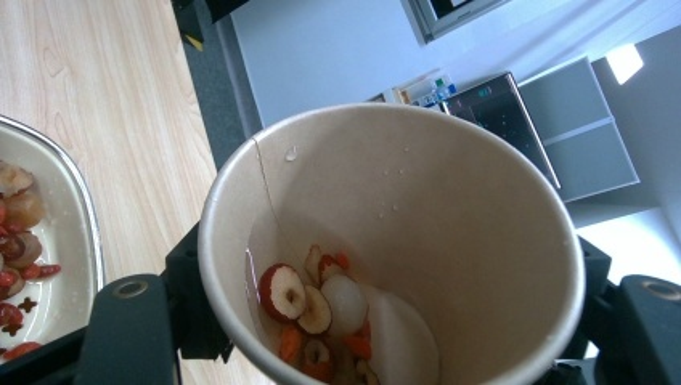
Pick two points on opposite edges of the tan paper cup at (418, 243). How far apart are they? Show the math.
Actual size: about 7.4 cm
Endpoints: (199, 243), (579, 243)
Size in the image = 579 - 199 = 380 px
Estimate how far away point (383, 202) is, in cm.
11.6
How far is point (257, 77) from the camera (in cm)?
170.0
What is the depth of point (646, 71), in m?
2.156
